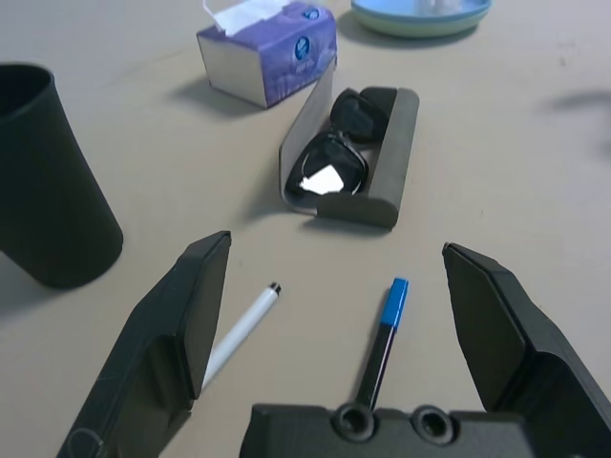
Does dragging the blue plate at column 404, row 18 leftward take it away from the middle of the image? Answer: no
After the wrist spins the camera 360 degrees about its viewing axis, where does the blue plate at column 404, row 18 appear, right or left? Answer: right
